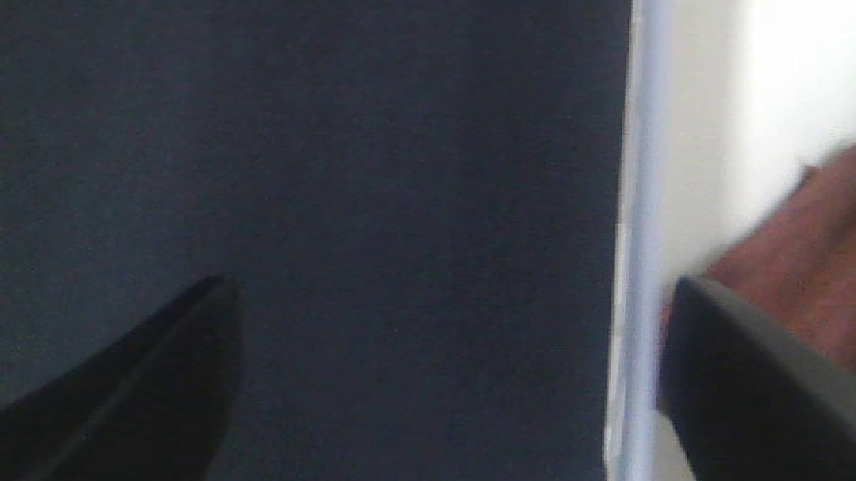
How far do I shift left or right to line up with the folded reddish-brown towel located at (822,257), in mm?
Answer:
right: 196
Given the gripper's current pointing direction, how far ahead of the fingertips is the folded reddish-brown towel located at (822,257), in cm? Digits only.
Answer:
22.1
